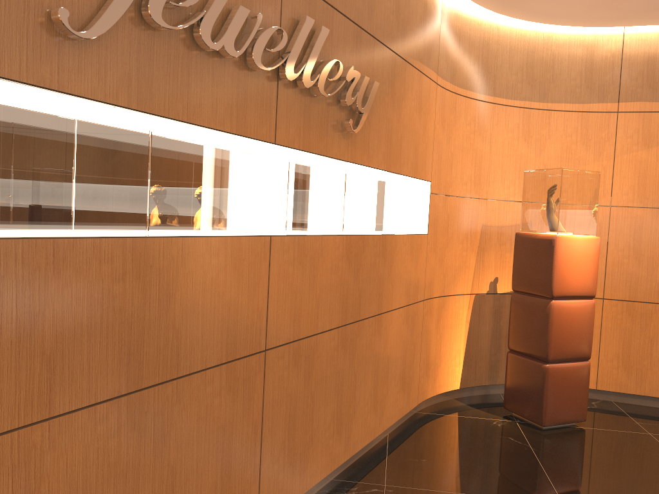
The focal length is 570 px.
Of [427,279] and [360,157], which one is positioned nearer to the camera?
[360,157]

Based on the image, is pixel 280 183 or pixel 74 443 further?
pixel 280 183

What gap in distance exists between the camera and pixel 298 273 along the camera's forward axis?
108 inches

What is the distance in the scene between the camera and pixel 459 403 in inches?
193

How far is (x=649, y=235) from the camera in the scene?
16.4ft

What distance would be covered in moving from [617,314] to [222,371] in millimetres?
4115

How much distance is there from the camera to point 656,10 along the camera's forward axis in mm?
4530

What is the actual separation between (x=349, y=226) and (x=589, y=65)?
3254 mm

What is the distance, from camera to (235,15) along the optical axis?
6.98 feet

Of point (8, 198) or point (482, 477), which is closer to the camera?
point (8, 198)

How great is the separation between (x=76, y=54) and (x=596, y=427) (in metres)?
4.48

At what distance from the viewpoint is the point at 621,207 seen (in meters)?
5.06

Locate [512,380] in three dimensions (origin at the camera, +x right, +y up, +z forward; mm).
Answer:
(1478, -1078, 4607)

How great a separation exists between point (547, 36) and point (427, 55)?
5.34ft

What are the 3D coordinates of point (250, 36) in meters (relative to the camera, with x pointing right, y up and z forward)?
(-0.31, 0.82, 2.22)

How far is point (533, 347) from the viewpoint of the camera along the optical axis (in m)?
4.42

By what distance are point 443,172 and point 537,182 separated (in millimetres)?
735

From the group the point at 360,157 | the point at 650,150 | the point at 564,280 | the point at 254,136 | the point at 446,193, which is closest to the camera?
the point at 254,136

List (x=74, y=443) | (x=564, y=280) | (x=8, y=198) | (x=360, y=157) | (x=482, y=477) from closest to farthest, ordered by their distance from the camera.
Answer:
1. (x=8, y=198)
2. (x=74, y=443)
3. (x=360, y=157)
4. (x=482, y=477)
5. (x=564, y=280)

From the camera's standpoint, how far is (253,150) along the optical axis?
7.81 ft

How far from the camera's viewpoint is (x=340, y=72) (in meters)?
2.87

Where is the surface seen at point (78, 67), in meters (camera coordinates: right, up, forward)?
(-0.71, 0.51, 1.62)

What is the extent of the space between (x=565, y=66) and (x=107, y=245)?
183 inches
